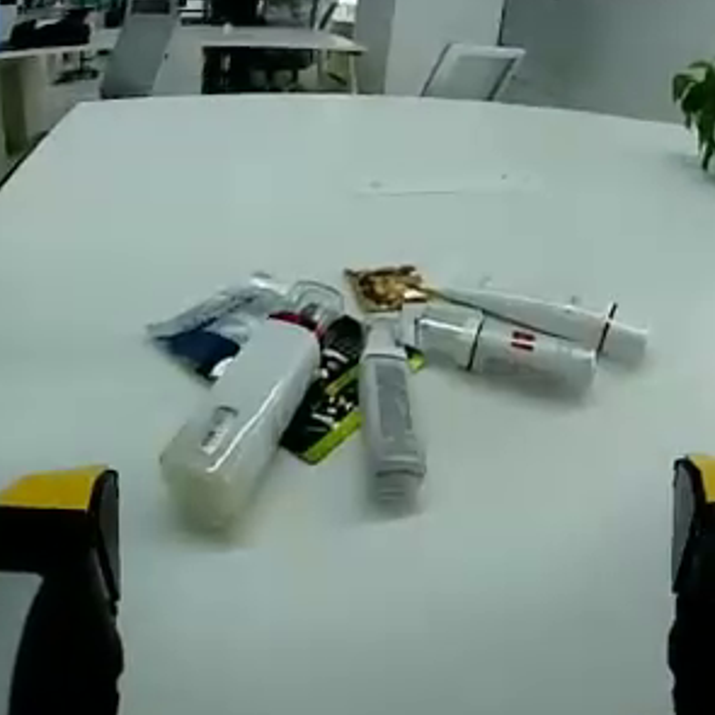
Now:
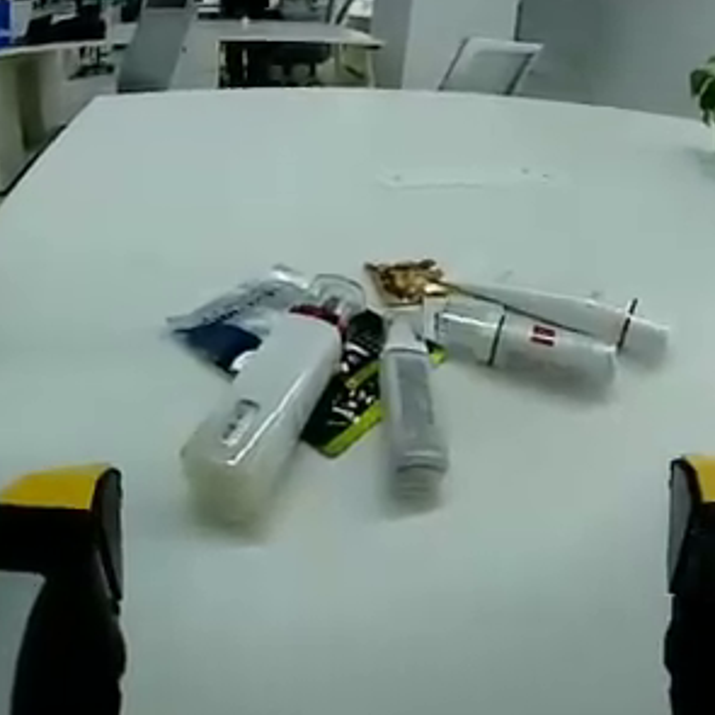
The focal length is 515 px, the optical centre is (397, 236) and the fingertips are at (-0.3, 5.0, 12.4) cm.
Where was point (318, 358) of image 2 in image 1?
[297, 365]
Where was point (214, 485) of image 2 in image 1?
[194, 491]
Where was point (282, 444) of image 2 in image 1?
[261, 450]
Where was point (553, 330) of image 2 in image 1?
[533, 335]
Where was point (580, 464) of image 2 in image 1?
[561, 467]
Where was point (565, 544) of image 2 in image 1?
[548, 546]
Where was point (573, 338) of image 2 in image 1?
[552, 342]
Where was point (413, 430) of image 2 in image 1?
[391, 435]
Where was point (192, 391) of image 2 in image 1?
[172, 398]
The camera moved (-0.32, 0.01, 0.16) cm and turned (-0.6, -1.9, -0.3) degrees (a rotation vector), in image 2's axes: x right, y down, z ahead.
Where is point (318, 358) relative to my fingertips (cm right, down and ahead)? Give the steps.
Match in image 1: (297, 365)
Lens distortion: small
Without the rotation = (297, 365) rotated by (0.6, 1.9, 0.3) degrees = (314, 358)
Shift in x = 314 - 318 = -4 px, too small to triangulate
Depth by eye ≈ 27.7 cm
Right of the camera ≈ -4.4 cm
Down from the camera ≈ 6.7 cm
From the fingertips = (right, down, depth) - fingertips = (-4.4, 6.7, 27.7) - (-0.3, 5.0, 12.4) = (-4.1, 1.7, 15.3) cm
Would the fingertips close on that exact spot? no
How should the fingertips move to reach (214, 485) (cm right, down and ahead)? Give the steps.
Match in image 1: (194, 491)
Lens distortion: too large to triangulate
Depth by eye ≈ 20.3 cm
Right of the camera ≈ -8.3 cm
Down from the camera ≈ 11.3 cm
From the fingertips = (right, down, depth) - fingertips = (-8.3, 11.3, 20.3) - (-0.3, 5.0, 12.4) = (-8.0, 6.3, 7.9) cm
Would the fingertips close on that exact spot? no
